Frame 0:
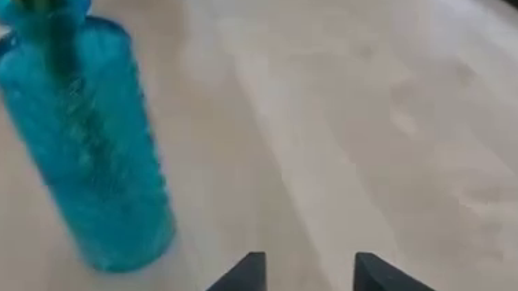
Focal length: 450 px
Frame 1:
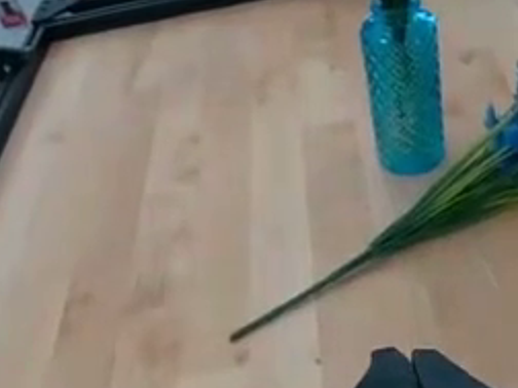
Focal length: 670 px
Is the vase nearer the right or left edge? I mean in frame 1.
right

